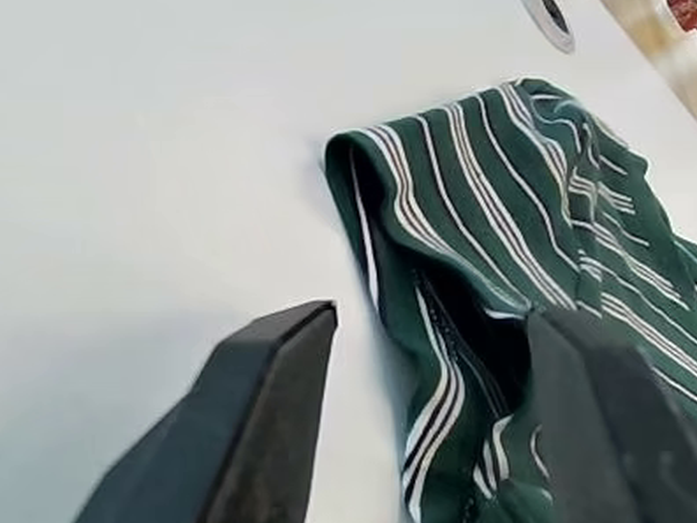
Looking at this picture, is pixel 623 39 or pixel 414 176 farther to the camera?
pixel 623 39

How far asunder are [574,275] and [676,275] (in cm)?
11.9

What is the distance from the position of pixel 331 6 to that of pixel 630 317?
0.574ft

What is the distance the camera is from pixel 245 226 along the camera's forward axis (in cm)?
12.3

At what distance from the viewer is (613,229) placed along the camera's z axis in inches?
9.85

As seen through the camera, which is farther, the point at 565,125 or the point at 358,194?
the point at 565,125

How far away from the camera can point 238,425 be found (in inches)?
2.47

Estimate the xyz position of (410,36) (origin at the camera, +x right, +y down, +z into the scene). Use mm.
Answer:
(24, -87, 204)

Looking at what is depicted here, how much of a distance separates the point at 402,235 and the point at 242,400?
8.5 centimetres

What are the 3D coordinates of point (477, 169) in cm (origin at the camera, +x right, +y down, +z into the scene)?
(4.5, -3.2, 18.0)

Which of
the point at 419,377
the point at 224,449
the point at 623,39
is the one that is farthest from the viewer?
the point at 623,39

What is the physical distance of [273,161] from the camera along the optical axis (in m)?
0.135

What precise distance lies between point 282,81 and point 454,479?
0.365 ft

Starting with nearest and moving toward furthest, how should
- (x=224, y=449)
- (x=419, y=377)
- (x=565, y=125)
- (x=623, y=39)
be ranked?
(x=224, y=449) < (x=419, y=377) < (x=565, y=125) < (x=623, y=39)

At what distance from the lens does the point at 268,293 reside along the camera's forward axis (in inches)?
4.68

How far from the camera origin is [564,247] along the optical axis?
0.195m

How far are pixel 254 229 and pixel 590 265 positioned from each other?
0.147m

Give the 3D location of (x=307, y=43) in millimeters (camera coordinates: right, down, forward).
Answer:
(-12, -65, 161)

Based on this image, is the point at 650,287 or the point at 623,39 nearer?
the point at 650,287

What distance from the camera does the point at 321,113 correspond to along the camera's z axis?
0.499 ft

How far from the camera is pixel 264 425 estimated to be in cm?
6.6

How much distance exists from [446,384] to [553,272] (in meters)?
0.081

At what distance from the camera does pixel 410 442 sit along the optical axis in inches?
4.80
